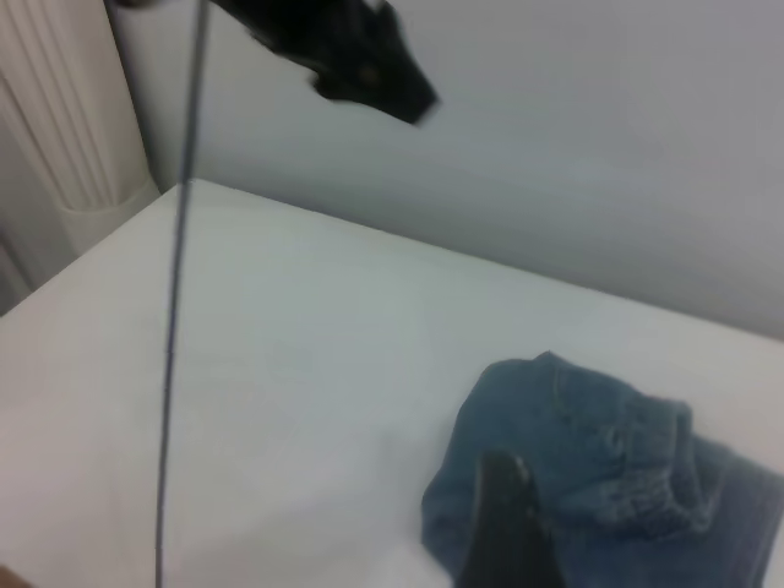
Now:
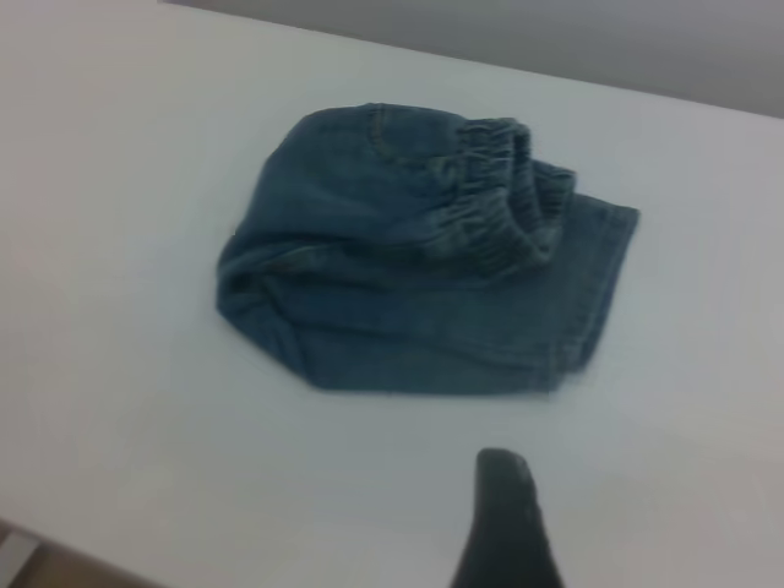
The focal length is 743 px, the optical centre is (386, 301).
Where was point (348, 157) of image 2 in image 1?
[531, 414]
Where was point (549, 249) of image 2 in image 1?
[707, 521]
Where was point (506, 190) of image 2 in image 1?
[669, 470]
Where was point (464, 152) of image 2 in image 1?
[632, 426]
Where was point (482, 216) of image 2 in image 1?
[646, 494]
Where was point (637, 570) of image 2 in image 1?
out of view
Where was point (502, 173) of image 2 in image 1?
[666, 452]
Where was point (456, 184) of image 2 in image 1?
[624, 455]
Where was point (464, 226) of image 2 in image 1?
[632, 502]
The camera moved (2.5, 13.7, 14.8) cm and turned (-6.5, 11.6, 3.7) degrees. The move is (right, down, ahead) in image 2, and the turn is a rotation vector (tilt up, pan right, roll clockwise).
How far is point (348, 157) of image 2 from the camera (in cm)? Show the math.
Match in image 1: (531, 414)
Lens distortion: small
With the camera's turn undone = (531, 414) rotated by (6.5, -11.6, -3.7) degrees = (382, 323)
Disparity in y = 323 - 157 = 166 px
Pixels from centre = 323 - 301 = 22 px
Depth = (focal length * move down - pixels from centre * move ahead) / disparity = (743 * 13.7 - 22 * 14.8) / 166 = (10179.1 - 325.6) / 166 = 9853.5 / 166 = 59.4 cm
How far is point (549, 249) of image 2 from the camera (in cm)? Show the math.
Match in image 1: (707, 521)
Lens distortion: small
With the camera's turn undone = (707, 521) rotated by (6.5, -11.6, -3.7) degrees = (545, 406)
Disparity in y = 406 - 249 = 157 px
Pixels from centre = 406 - 301 = 105 px
Depth = (focal length * move down - pixels from centre * move ahead) / disparity = (743 * 13.7 - 105 * 14.8) / 157 = (10179.1 - 1554) / 157 = 8625.1 / 157 = 54.9 cm
